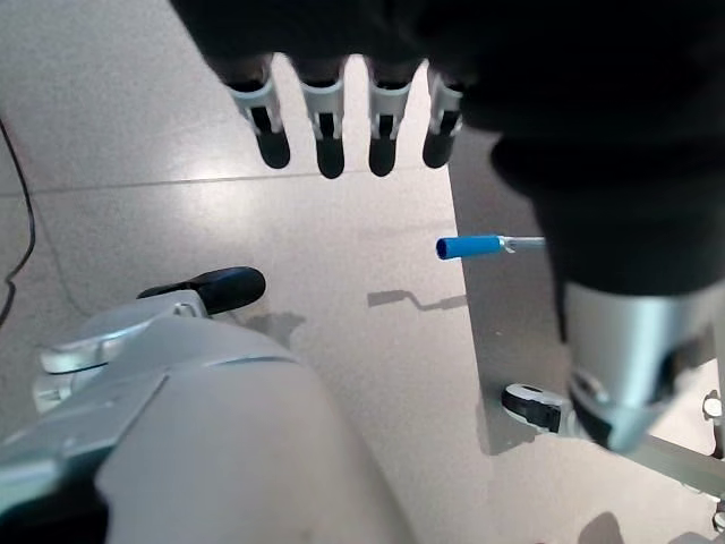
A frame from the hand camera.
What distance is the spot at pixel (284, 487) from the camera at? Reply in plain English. The spot at pixel (284, 487) lies at roughly 14.3 cm from the camera.
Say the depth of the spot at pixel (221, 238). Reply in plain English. The depth of the spot at pixel (221, 238) is 60.8 cm.
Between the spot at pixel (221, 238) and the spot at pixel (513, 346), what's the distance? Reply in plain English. Between the spot at pixel (221, 238) and the spot at pixel (513, 346), the distance is 70.4 cm.
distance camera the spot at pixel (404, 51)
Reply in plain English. The scene depth at the spot at pixel (404, 51) is 7.1 cm.
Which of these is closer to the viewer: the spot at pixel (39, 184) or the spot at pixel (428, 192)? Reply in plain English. In the comparison between the spot at pixel (39, 184) and the spot at pixel (428, 192), the closer to the camera is the spot at pixel (39, 184).
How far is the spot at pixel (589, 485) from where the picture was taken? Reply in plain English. The range from the camera to the spot at pixel (589, 485) is 97.1 cm.
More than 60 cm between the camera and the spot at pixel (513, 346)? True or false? true
